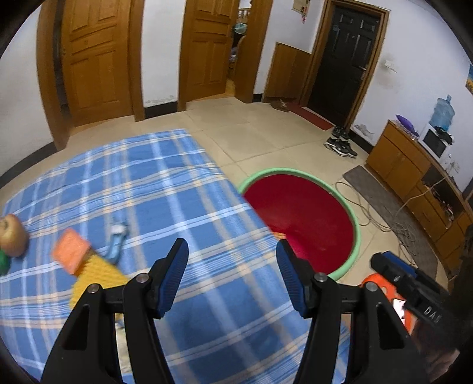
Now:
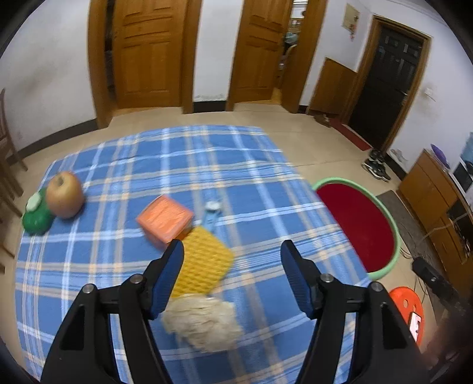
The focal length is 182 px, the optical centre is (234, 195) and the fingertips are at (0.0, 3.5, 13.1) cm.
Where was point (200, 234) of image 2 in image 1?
[95, 264]
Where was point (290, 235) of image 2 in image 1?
[200, 251]
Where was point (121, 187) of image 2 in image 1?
[52, 220]
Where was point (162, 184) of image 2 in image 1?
[81, 212]
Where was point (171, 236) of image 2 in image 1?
[73, 268]
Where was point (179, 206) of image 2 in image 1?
[79, 238]
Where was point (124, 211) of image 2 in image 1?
[54, 244]
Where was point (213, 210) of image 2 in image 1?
[118, 234]
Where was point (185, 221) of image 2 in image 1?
[83, 253]
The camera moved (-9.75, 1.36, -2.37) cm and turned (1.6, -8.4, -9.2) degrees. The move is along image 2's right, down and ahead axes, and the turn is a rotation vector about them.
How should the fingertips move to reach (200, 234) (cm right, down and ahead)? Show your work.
Same point in image 1: (95, 264)
Lens distortion: too large to triangulate
Depth ≈ 17.9 cm
Right of the camera = (x - centre x) * depth / focal length = (200 - 234) * 17.9 / 182 = -3.3 cm
Down from the camera = (y - centre y) * depth / focal length = (234 - 195) * 17.9 / 182 = 3.8 cm
From the fingertips = (right, down, depth) - fingertips = (-3.3, 3.8, 17.9) - (0.0, 3.5, 13.1) = (-3.3, 0.3, 4.8) cm
Between the fingers? no
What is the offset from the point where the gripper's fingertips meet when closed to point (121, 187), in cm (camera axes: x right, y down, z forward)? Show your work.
Same point in image 1: (52, 220)
Lens distortion: too large to triangulate
Depth ≈ 24.9 cm
Right of the camera ≈ -18.0 cm
Down from the camera ≈ -1.2 cm
From the fingertips = (right, down, depth) - fingertips = (-18.0, -1.2, 24.9) - (0.0, 3.5, 13.1) = (-18.0, -4.7, 11.8) cm
Between the fingers? no
